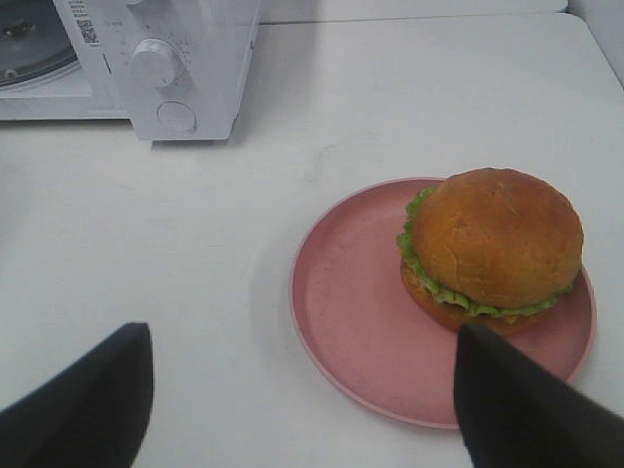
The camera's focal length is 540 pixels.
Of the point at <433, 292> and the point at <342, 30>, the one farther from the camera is the point at <342, 30>.
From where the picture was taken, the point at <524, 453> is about 0.092 metres away.
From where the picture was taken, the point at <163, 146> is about 0.552 metres away.
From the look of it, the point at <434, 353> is 0.380 metres from the camera.
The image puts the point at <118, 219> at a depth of 0.489 metres.
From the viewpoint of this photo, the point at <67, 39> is 0.582 metres away.
